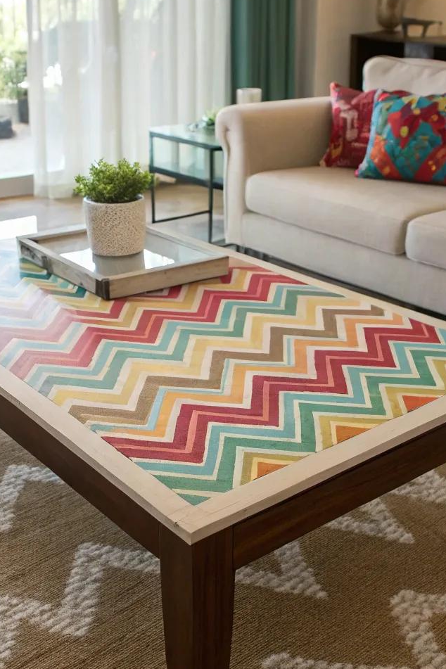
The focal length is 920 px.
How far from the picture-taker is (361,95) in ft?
11.7

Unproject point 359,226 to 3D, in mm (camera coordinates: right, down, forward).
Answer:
(464, -367, 3137)

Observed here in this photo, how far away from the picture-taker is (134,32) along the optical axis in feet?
16.0

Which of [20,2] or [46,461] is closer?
[46,461]

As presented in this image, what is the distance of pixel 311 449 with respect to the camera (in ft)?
4.94

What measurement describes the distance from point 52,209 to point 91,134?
527mm

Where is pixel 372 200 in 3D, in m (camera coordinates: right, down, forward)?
(0.51, -0.46, 3.15)

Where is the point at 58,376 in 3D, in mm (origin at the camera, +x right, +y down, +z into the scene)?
(-314, 78, 1760)

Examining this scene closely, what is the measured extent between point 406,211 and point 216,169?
124cm

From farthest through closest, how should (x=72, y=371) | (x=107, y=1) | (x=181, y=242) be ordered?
1. (x=107, y=1)
2. (x=181, y=242)
3. (x=72, y=371)

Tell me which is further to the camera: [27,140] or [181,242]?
[27,140]

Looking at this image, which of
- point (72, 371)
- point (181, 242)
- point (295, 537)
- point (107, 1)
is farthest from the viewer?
point (107, 1)

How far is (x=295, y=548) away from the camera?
79.0 inches

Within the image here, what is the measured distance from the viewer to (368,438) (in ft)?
5.04

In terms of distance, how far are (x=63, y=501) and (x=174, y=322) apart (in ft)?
1.65

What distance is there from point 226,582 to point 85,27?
154 inches

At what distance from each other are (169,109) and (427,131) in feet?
7.18

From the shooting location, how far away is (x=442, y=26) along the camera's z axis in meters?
5.35

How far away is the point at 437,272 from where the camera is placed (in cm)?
298

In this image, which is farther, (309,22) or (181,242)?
(309,22)

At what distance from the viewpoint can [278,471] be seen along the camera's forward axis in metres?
1.44

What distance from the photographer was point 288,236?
346 cm

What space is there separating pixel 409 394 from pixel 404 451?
0.47ft
